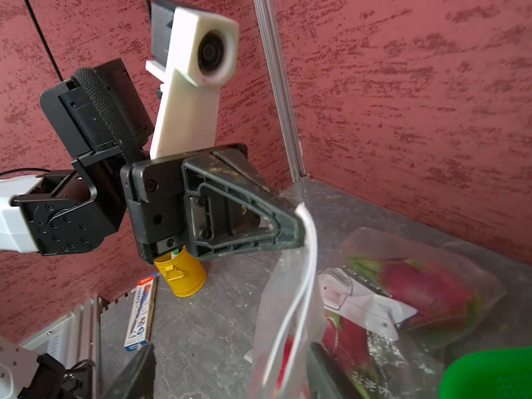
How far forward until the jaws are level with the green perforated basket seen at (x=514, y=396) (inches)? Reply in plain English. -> Looking down the gripper's axis, the fingertips are behind the green perforated basket seen at (x=514, y=396) by 3.7 inches.
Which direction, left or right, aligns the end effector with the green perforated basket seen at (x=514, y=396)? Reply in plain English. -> To grasp the green perforated basket seen at (x=514, y=396), the jaws have to slide right.
